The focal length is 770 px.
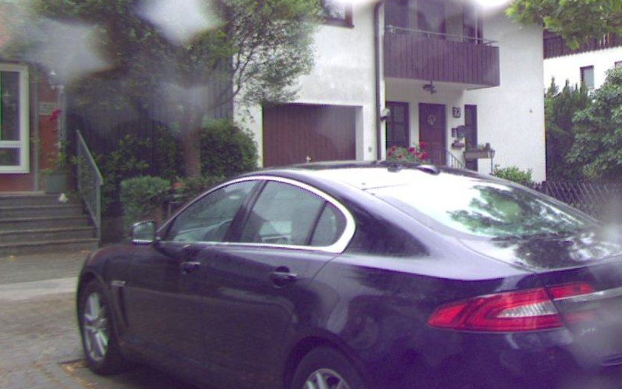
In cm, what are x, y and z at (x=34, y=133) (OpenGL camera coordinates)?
(-532, 120, -1630)

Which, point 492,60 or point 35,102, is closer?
point 35,102

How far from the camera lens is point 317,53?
16.7 meters

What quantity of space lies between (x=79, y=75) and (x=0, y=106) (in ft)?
25.1

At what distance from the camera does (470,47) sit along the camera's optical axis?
1874cm

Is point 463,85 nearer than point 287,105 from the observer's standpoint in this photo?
No

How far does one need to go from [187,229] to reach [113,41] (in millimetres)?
7208

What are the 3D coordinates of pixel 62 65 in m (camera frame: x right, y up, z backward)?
(-3.44, 1.77, -11.57)

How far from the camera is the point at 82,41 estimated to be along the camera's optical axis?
1106 centimetres

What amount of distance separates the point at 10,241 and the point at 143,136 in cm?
311

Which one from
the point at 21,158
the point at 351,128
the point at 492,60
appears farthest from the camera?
the point at 492,60

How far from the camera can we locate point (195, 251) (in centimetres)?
490

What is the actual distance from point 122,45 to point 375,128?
6.22 m

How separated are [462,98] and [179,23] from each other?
10.7 meters

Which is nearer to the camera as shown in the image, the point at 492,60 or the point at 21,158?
the point at 21,158

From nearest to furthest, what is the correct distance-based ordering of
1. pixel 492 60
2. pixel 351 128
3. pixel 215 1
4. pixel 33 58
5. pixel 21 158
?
pixel 215 1, pixel 33 58, pixel 21 158, pixel 351 128, pixel 492 60

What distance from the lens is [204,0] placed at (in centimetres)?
1204

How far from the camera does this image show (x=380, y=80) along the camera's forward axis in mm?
17494

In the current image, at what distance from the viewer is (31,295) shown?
8950mm

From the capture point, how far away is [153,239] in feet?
16.4

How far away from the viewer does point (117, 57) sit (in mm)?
11159

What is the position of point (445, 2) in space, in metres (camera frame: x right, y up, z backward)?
(3.64, 4.98, -20.15)

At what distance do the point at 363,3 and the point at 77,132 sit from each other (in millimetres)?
6718
